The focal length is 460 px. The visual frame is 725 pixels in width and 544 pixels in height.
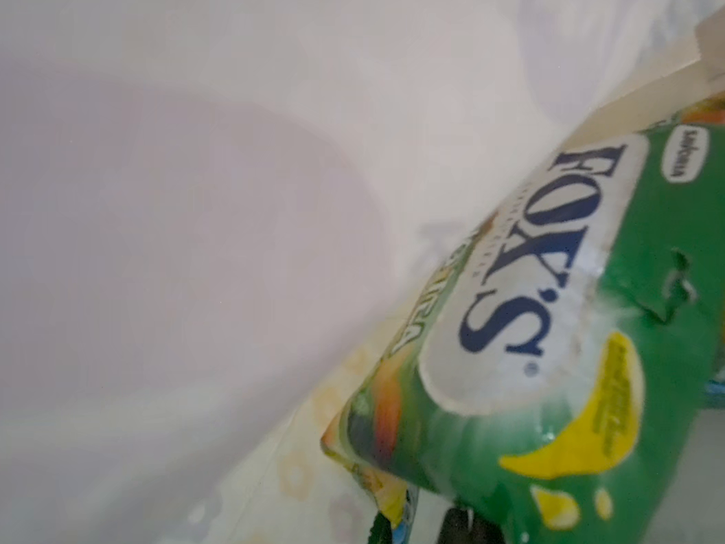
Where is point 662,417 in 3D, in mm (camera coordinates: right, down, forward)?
(52, 24, 70)

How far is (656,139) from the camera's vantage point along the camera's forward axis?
9.4 centimetres

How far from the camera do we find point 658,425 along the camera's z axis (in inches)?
2.76

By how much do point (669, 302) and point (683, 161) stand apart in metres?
0.032

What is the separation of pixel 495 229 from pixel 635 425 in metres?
0.052

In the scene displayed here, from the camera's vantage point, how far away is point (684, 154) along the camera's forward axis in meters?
0.088

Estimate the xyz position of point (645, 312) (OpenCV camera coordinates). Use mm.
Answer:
(52, 7, 76)

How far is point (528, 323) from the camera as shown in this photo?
8.4cm

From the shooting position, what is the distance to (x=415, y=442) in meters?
0.090

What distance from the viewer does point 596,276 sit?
0.081 metres

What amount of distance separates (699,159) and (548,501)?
0.239 ft

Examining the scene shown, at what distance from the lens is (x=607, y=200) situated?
0.089m

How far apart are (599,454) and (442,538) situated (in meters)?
0.032

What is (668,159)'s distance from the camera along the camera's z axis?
0.290ft

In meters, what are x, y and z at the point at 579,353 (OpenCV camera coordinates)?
(0.039, 0.014, 0.076)

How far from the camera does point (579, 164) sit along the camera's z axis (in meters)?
0.103

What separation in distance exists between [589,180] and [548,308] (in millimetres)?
32

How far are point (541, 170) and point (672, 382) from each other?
0.203ft
